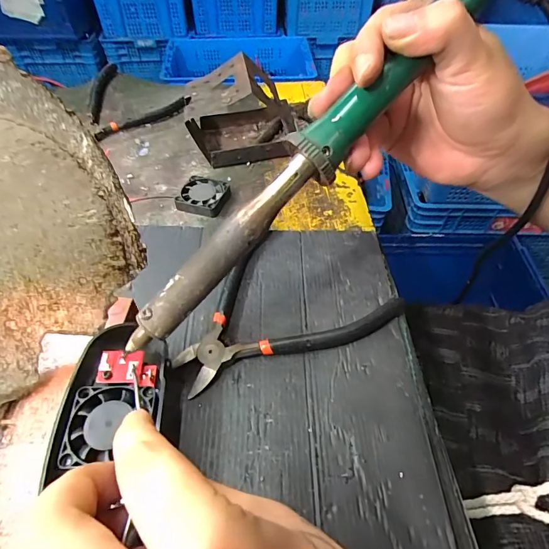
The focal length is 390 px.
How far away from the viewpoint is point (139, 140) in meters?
0.424

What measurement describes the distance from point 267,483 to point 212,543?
116mm

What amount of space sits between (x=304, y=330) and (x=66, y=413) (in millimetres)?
150

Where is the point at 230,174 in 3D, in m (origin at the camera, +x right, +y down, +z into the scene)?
(-0.044, -0.100, 0.393)

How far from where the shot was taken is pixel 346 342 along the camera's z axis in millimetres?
265

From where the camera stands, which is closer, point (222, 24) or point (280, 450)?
point (280, 450)

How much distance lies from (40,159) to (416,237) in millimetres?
1035

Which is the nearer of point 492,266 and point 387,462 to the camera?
point 387,462

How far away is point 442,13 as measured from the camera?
18.0 centimetres

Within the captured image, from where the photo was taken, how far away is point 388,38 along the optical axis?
186mm

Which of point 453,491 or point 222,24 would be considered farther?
point 222,24

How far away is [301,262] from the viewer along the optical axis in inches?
12.23

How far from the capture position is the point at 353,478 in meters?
0.212

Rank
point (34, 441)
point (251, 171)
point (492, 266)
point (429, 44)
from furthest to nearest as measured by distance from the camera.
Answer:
point (492, 266) > point (251, 171) > point (34, 441) > point (429, 44)

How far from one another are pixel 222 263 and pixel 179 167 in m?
0.235

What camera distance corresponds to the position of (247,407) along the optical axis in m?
0.238

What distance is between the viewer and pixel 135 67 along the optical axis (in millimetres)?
1775

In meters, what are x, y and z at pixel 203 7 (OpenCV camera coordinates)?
(-0.289, -1.083, 1.591)

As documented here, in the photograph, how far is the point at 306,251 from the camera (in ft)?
1.047

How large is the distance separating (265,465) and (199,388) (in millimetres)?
59

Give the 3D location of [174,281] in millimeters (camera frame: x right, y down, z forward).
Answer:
(-52, 4, 204)

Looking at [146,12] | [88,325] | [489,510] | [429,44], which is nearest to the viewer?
[429,44]

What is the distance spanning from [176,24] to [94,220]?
5.734ft
